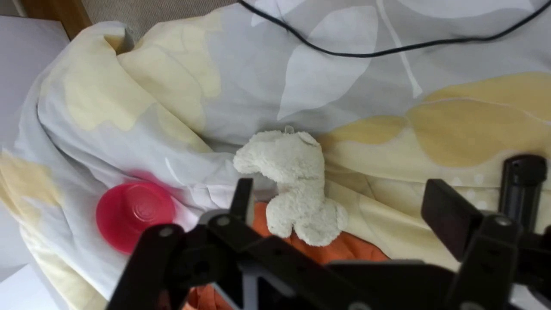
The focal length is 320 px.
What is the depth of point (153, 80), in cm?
47.0
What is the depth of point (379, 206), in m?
0.451
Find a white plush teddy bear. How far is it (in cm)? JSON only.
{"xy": [280, 154], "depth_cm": 39.8}
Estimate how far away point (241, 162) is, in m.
0.421
